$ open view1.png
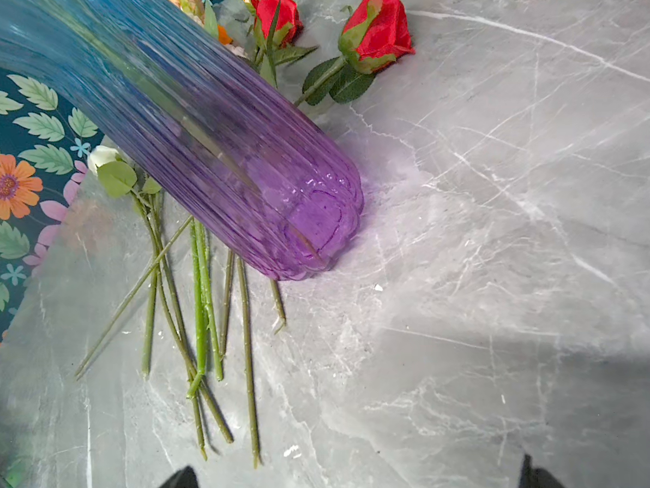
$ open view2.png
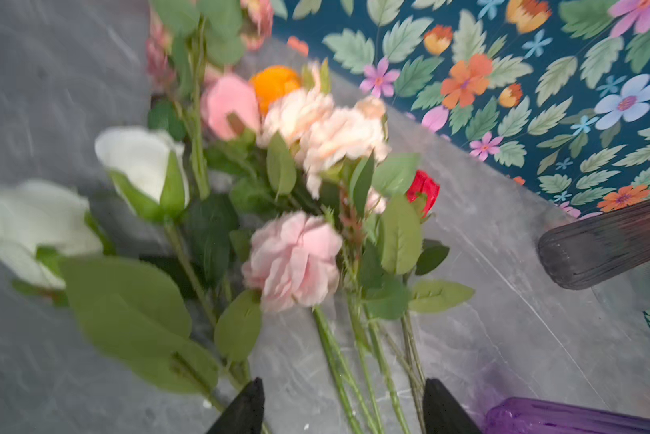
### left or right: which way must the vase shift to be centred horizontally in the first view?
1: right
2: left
1

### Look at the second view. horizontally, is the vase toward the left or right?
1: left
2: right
2

